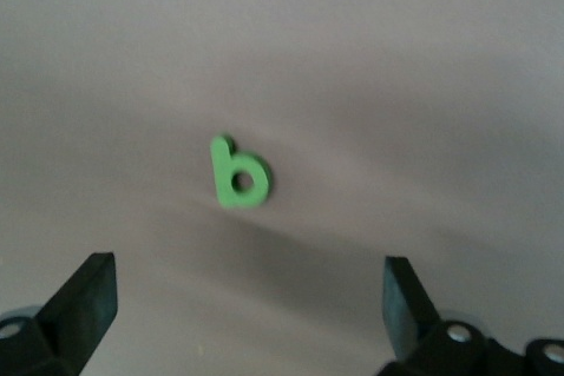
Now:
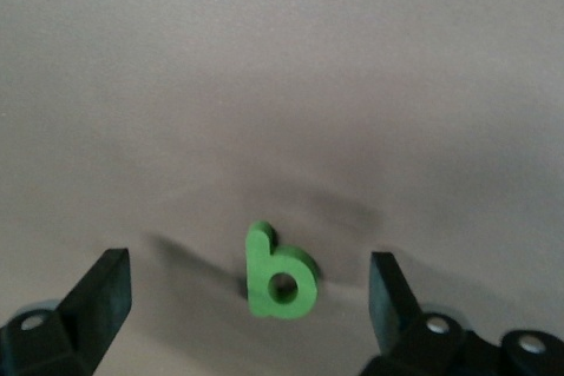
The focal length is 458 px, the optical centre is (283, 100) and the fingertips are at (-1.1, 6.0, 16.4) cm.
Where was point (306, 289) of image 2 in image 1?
[260, 183]
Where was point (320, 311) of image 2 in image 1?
[277, 208]
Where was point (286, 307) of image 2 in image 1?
[245, 197]
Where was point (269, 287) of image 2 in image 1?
[232, 183]
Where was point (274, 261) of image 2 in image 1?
[234, 161]
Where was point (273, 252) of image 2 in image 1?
[232, 155]
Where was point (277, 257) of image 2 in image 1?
[236, 158]
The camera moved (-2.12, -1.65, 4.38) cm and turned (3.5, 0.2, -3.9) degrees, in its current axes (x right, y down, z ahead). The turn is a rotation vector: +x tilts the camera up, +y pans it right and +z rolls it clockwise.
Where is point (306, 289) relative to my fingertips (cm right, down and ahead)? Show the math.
In image 1: (260, 183)
Lens distortion: small
Corrected for the turn = (260, 183) rotated by (-3.5, -0.2, 3.9) degrees = (251, 210)
Parallax in y = 210 - 289 = -79 px
Pixels from centre = 210 - 100 = 110 px
Depth = (focal length * move down - pixels from centre * move ahead) / parallax = (458 * (-1.65) - 110 * 4.38) / (-79) = (-755.7 - 481.8) / (-79) = -1237.5 / (-79) = 15.7 cm
Right of the camera = (x - centre x) * depth / focal length = (306 - 283) * 15.7 / 458 = 0.8 cm
Down from the camera = (y - centre y) * depth / focal length = (289 - 100) * 15.7 / 458 = 6.5 cm
From the fingertips = (right, down, depth) - fingertips = (0.8, 6.5, 15.7) - (-1.1, 6.0, 16.4) = (1.9, 0.5, -0.7) cm
Would the fingertips close on that exact spot? yes
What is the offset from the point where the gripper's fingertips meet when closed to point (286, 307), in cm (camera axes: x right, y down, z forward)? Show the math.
In image 1: (245, 197)
Lens distortion: small
Corrected for the turn = (245, 197) rotated by (-3.5, -0.2, 3.9) degrees = (235, 224)
Parallax in y = 224 - 307 = -83 px
Pixels from centre = 224 - 100 = 124 px
Depth = (focal length * move down - pixels from centre * move ahead) / parallax = (458 * (-1.65) - 124 * 4.38) / (-83) = (-755.7 - 543.12) / (-83) = -1298.82 / (-83) = 15.6 cm
Right of the camera = (x - centre x) * depth / focal length = (286 - 283) * 15.6 / 458 = 0.1 cm
Down from the camera = (y - centre y) * depth / focal length = (307 - 100) * 15.6 / 458 = 7.1 cm
From the fingertips = (right, down, depth) - fingertips = (0.1, 7.1, 15.6) - (-1.1, 6.0, 16.4) = (1.2, 1.1, -0.8) cm
Would the fingertips close on that exact spot? maybe
